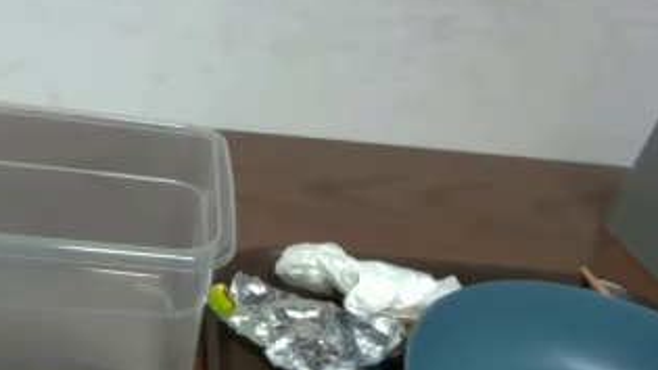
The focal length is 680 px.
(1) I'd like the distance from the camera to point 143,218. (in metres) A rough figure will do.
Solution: Around 0.37 m.
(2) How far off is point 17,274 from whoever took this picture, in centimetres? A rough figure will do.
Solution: Its depth is about 24 cm.
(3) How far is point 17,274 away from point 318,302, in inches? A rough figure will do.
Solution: Around 7 in, point to point.
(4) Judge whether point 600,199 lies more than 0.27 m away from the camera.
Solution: Yes.
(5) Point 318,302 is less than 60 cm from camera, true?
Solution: Yes.
